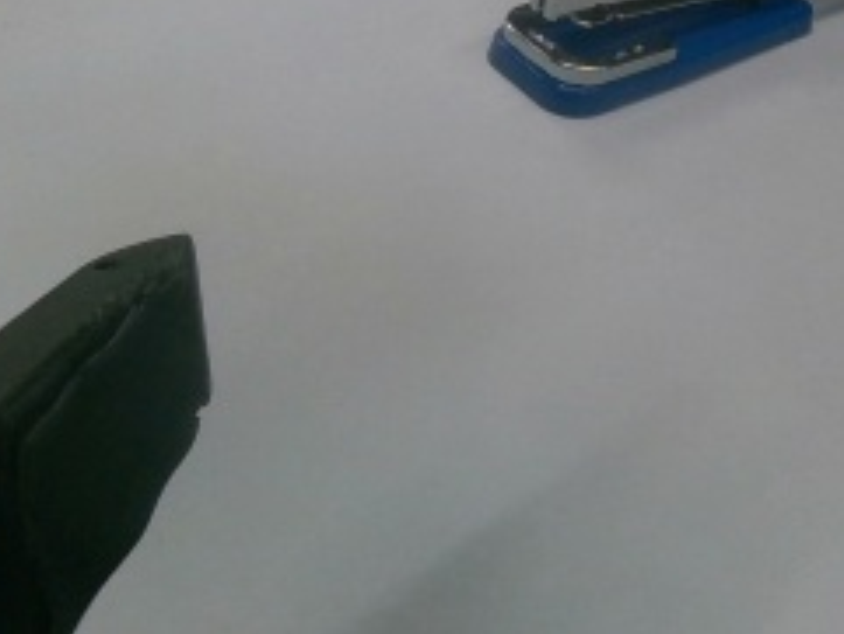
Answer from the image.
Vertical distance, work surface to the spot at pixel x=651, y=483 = 0 cm
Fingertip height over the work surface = 7 cm
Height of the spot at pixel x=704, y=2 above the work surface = 2 cm
